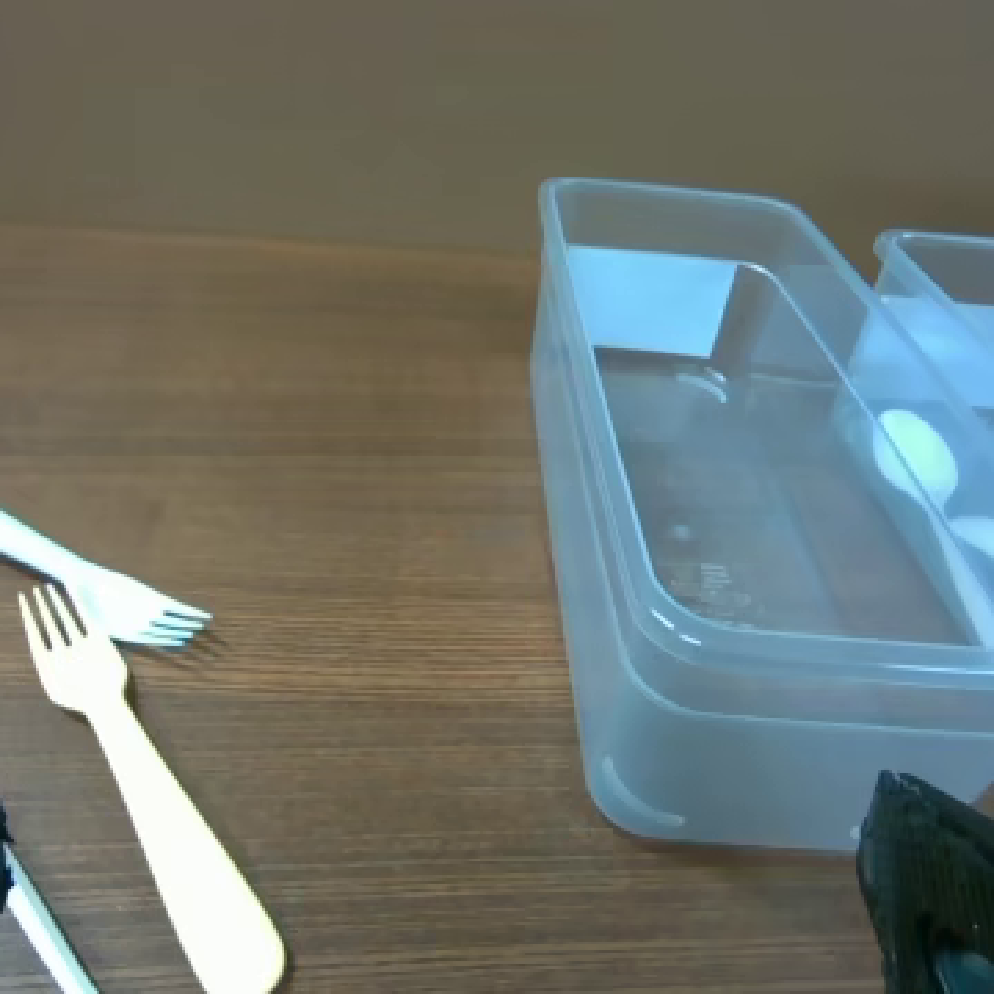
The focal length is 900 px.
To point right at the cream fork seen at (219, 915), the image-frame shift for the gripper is down.
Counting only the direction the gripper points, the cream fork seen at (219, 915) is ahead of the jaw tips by 0.10 meters.
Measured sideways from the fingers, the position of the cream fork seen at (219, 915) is 0.06 meters to the left.
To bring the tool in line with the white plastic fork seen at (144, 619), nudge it left.
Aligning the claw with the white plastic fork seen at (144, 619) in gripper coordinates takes 0.10 meters to the left and 0.11 meters down.
